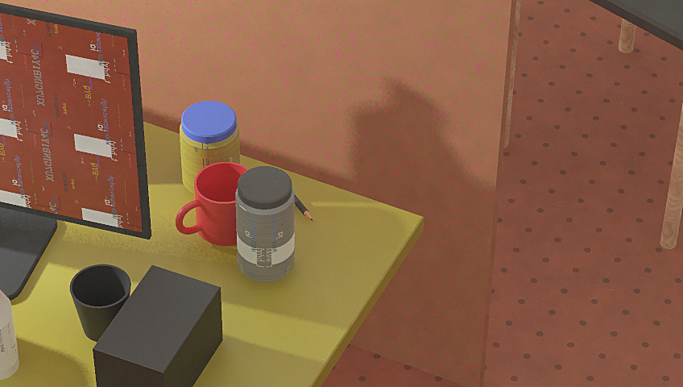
Q: Tell me the distance from the viewpoint to the jar at (207, 138). [meters]
A: I'd say 2.73 meters.
Q: Could you check which is nearer to the camera, the spot at (472, 210) or the box at (161, 333)?
A: The box at (161, 333), I think.
Q: The spot at (142, 379) or the spot at (514, 110): which one is nearer the camera?
A: Closer: the spot at (142, 379)
